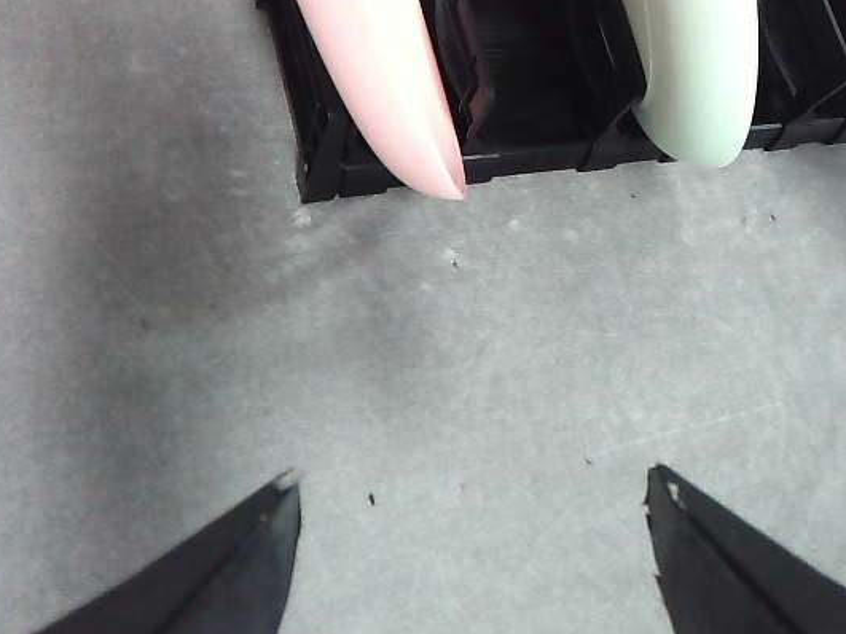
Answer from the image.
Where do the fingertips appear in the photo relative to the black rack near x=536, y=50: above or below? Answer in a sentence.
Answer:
In the photo, the fingertips are below the black rack near x=536, y=50.
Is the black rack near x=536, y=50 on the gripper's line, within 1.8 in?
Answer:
no
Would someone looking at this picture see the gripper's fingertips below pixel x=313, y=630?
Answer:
No.
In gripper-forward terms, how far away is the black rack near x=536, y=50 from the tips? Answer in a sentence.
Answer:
Moving straight along its axis, the tool tip reaches the level of the black rack near x=536, y=50 after 335 mm.
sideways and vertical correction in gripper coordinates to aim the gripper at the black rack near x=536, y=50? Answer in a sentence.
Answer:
To center the black rack near x=536, y=50 on the tool axis, the gripper moves 33 mm to the right and 69 mm up.
